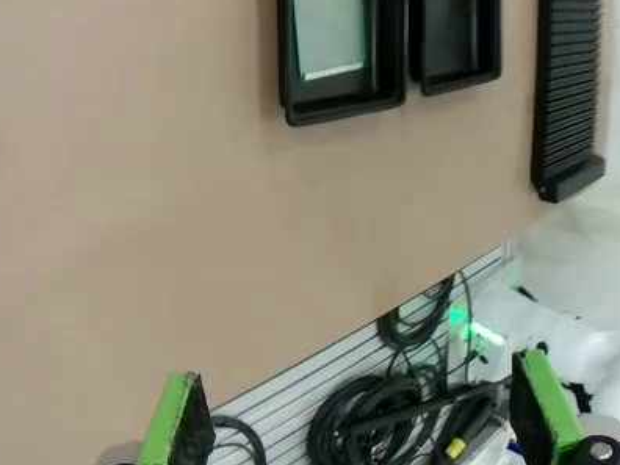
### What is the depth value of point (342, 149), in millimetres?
513 millimetres, roughly.

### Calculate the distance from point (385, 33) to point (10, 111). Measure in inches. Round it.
Just about 13 inches.

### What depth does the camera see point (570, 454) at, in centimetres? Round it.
Estimated at 10 centimetres.

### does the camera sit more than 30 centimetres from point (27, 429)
Yes

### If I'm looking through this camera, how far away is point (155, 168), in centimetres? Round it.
40 centimetres, roughly.

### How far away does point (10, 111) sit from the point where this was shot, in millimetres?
Looks like 321 millimetres.

